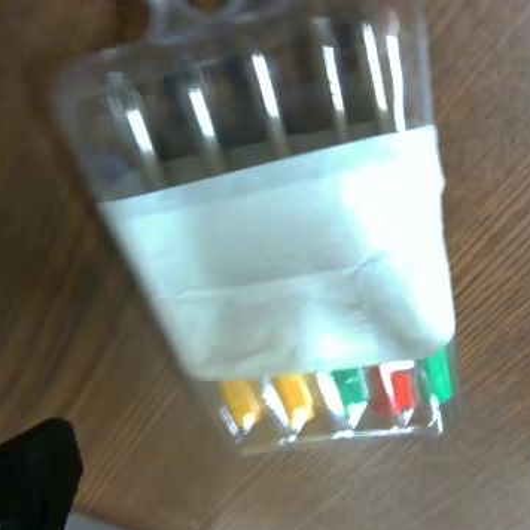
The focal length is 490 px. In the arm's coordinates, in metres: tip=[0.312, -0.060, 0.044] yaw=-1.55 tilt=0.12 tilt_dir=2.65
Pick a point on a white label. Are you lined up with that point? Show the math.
White label: pixel (285, 253)
Spot straight below the gripper: (309, 351)
Gap right in the image ≈ -0.005 m
Gap up in the image ≈ 0.028 m
Image right, in the arm's axes = (cos(yaw), sin(yaw)) = (cos(-1.55), sin(-1.55)) = (0.021, -1.000)
Image up, in the arm's axes = (-sin(yaw), cos(yaw)) = (1.000, 0.021)
Move = gap right × image right + gap up × image up = -0.005 × (0.021, -1.000) + 0.028 × (1.000, 0.021) = (0.028, 0.006) m
Goal = tip + move = (0.312, -0.060) + (0.028, 0.006) = (0.340, -0.054) m
Distance to move = √(0.028² + 0.006²) = 0.029 m
Lined up (within 0.02 m)? 0.029 ≥ 0.02, so no
